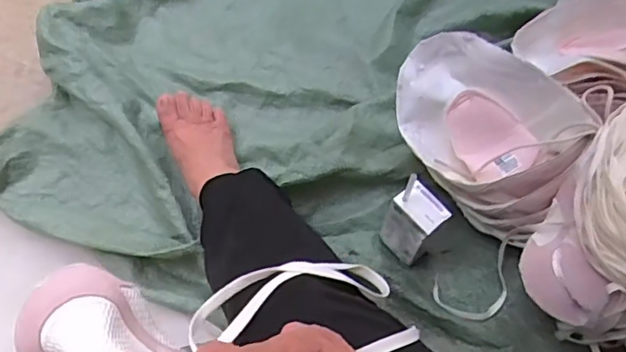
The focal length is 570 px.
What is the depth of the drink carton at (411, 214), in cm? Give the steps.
Edge pixels: (434, 191), (390, 250)
Actual size ≈ 8.8 cm
Size in the image = √((434 − 390)² + (250 − 191)²) = 74 px
Depth = focal length × actual size / size in the image = 570 × 8.8 / 74 = 67.8 cm
